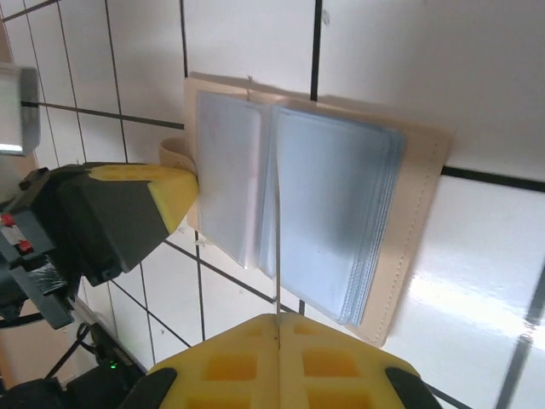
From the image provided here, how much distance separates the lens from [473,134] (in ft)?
0.38

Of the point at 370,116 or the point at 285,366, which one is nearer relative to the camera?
the point at 285,366

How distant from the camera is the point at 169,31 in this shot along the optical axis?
212 millimetres

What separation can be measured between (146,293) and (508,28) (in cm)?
34.9

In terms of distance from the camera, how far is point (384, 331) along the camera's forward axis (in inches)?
6.26

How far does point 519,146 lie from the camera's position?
0.353 ft

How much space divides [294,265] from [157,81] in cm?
16.1

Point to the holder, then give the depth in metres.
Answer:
(417, 214), 0.135 metres

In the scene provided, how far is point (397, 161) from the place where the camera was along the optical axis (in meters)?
0.13

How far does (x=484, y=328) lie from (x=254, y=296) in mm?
134

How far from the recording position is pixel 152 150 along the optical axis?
26.5cm

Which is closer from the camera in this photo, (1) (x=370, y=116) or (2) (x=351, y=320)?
(1) (x=370, y=116)

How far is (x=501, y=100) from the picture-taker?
108 millimetres

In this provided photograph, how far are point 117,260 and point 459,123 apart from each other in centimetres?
18.5

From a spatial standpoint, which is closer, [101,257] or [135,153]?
[101,257]

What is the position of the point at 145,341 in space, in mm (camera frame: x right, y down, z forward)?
(-147, 154, 387)

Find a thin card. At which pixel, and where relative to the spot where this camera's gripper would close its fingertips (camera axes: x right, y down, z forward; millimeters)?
(278, 221), offset (1, -27, 87)

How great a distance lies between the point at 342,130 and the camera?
0.14 meters

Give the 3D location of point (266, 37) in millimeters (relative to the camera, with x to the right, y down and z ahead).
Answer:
(-3, -83, 164)
